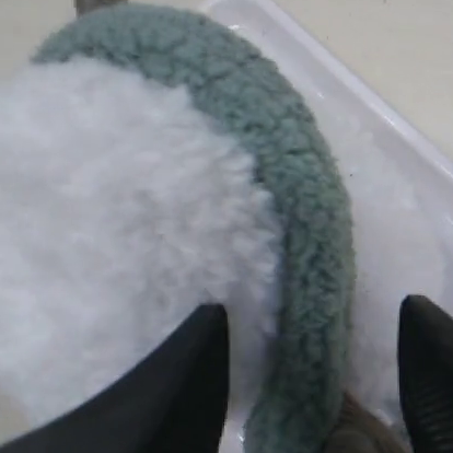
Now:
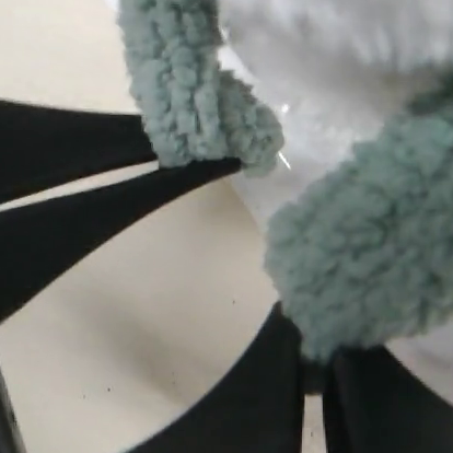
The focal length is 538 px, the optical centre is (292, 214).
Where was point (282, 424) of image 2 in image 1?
on the gripper
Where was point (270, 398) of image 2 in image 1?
on the gripper
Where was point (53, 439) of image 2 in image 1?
out of view
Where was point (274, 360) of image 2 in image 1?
on the gripper
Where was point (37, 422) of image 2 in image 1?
out of view
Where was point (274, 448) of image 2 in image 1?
on the gripper
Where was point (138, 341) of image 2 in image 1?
out of view
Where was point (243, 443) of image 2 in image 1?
on the gripper
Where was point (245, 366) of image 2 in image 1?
on the gripper
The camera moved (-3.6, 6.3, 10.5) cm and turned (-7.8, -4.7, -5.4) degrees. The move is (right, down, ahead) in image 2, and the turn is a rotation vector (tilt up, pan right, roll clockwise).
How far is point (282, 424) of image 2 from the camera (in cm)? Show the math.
Match in image 1: it moves with the camera, so can't triangulate
Estimated depth ≈ 6.8 cm
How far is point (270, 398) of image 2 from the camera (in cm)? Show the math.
Match in image 1: it moves with the camera, so can't triangulate
Estimated depth ≈ 7.5 cm
